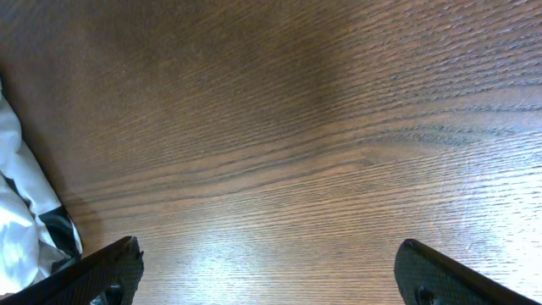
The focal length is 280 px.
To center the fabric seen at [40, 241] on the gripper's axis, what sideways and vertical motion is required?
It's 217 millimeters to the left and 113 millimeters down.
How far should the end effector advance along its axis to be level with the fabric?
126 millimeters or so.
